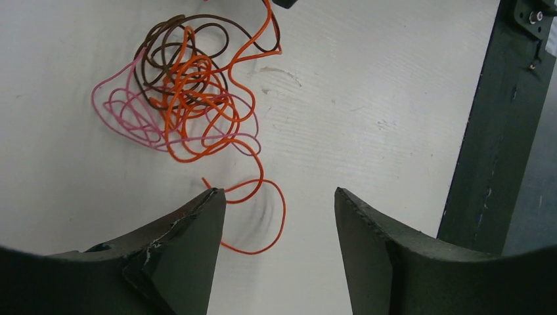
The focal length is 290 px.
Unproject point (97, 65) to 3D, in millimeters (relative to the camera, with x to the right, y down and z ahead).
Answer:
(-110, -56, 168)

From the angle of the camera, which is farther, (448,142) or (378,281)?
(448,142)

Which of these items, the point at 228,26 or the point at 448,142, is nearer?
the point at 228,26

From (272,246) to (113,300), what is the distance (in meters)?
0.182

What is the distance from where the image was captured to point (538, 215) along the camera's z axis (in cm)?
39.5

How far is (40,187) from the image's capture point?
0.164 m

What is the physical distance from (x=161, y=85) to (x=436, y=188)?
0.280m

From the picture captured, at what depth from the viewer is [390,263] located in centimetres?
7.3

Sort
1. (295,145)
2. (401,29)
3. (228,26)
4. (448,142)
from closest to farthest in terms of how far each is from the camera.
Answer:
(228,26), (295,145), (401,29), (448,142)

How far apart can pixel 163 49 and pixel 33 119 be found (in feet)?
0.273

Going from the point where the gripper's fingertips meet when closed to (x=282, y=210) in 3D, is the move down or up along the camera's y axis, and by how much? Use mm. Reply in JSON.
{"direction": "down", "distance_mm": 22}

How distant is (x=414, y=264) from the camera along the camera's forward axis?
60 mm

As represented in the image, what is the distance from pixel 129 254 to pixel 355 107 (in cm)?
21.6

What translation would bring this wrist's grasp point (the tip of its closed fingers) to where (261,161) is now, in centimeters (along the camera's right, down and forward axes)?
(-1.4, -1.7, 6.8)

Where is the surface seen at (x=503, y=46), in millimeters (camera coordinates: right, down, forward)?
(249, -128, 316)

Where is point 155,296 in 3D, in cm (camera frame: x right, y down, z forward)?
(-3.1, 3.4, 6.9)

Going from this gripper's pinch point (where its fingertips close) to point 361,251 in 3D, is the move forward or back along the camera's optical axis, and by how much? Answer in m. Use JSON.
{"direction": "back", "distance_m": 0.049}

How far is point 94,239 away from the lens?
179 millimetres

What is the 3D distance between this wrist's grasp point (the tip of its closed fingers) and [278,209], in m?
0.082

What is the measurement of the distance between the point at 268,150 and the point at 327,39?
0.100m

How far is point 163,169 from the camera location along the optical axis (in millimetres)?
190

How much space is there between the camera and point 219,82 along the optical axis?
0.195 metres

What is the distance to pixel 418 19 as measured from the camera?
0.855 feet

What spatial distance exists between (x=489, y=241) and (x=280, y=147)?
31.4 centimetres

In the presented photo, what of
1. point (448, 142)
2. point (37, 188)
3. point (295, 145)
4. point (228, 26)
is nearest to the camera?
point (37, 188)

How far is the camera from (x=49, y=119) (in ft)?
0.531
